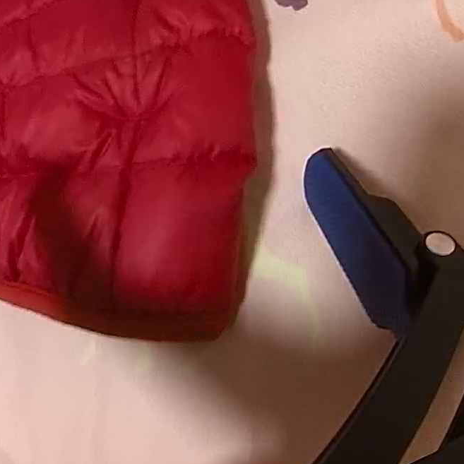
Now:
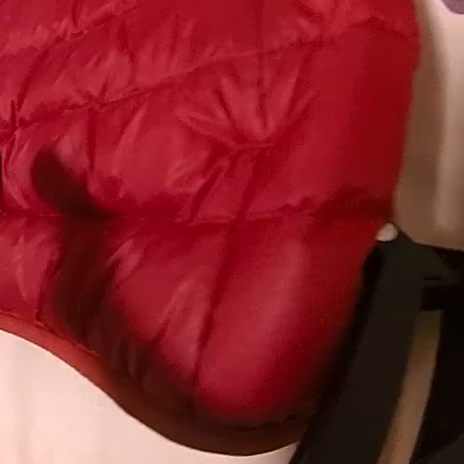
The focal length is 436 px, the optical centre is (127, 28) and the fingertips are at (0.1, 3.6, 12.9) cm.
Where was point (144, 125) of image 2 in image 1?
[48, 103]
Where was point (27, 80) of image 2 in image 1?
out of view
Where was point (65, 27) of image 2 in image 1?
out of view
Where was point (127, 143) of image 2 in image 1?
[34, 117]
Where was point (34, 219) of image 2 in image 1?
out of view
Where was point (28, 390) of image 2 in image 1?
out of view
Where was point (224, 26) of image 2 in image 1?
[107, 32]
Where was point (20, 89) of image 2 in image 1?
out of view
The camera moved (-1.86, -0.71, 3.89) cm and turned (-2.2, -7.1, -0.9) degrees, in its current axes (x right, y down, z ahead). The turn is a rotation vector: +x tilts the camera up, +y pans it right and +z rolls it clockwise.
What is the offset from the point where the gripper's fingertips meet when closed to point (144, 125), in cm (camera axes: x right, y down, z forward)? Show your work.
In image 1: (48, 103)
Lens distortion: too large to triangulate
Depth by eye: about 11.2 cm
Right of the camera = (x - centre x) * depth / focal length = (144 - 127) * 11.2 / 436 = 0.4 cm
Down from the camera = (y - centre y) * depth / focal length = (125 - 28) * 11.2 / 436 = 2.5 cm
From the fingertips = (right, down, depth) - fingertips = (0.4, 2.5, 11.2) - (0.1, 3.6, 12.9) = (0.3, -1.1, -1.7) cm
Between the fingers? maybe
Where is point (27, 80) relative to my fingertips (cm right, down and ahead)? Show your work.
In image 1: out of view, so can't triangulate
Depth by eye: about 15.8 cm
Right of the camera = (x - centre x) * depth / focal length = (27 - 127) * 15.8 / 436 = -3.6 cm
Down from the camera = (y - centre y) * depth / focal length = (80 - 28) * 15.8 / 436 = 1.9 cm
From the fingertips = (right, down, depth) - fingertips = (-3.6, 1.9, 15.8) - (0.1, 3.6, 12.9) = (-3.7, -1.7, 2.9) cm
Between the fingers? no
